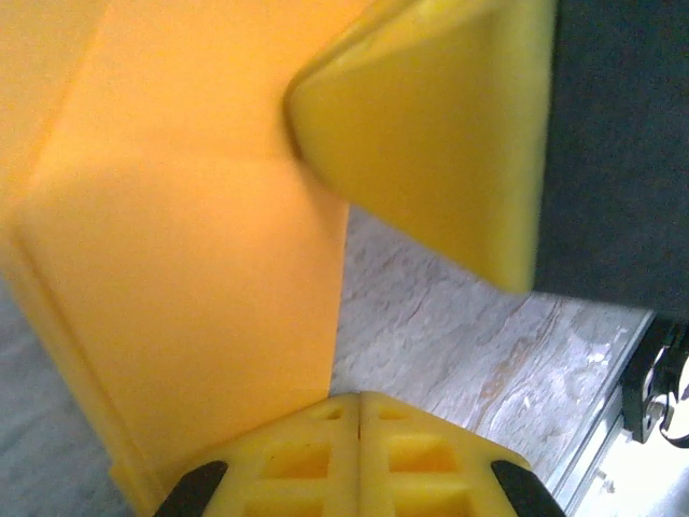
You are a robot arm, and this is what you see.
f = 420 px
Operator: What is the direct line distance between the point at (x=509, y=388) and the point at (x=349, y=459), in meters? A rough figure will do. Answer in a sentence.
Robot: The vector from the point at (x=509, y=388) to the point at (x=349, y=459) has a length of 0.10 meters.
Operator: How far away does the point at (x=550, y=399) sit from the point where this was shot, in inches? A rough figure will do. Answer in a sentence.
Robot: The camera is separated from the point at (x=550, y=399) by 7 inches.
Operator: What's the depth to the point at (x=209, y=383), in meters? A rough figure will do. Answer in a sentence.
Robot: The point at (x=209, y=383) sits 0.07 meters from the camera.
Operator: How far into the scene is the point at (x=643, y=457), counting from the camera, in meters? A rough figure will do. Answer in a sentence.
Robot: The camera sees the point at (x=643, y=457) at a depth of 0.30 meters.
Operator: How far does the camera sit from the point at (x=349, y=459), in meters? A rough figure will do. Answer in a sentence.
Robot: The point at (x=349, y=459) is at a depth of 0.06 meters.
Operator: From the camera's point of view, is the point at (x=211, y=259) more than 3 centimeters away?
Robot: Yes.
